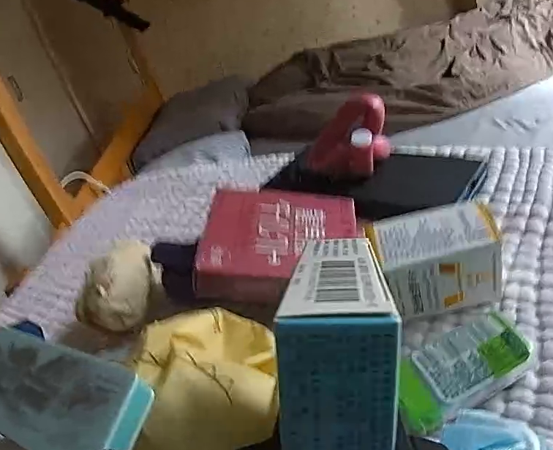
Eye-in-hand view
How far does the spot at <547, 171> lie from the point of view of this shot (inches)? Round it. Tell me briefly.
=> From the lens, the spot at <547, 171> is about 10 inches away.
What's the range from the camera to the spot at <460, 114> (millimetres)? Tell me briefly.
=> The camera sees the spot at <460, 114> at a depth of 1252 millimetres.
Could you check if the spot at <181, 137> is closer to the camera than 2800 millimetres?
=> yes
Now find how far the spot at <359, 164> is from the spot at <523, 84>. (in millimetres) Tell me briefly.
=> distance from the spot at <523, 84> to the spot at <359, 164> is roughly 1344 millimetres
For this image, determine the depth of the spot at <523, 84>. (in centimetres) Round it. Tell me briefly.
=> Relative to the camera, the spot at <523, 84> sits at a depth of 131 centimetres.
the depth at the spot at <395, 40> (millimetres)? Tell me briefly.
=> The z-distance from the camera to the spot at <395, 40> is 1739 millimetres.
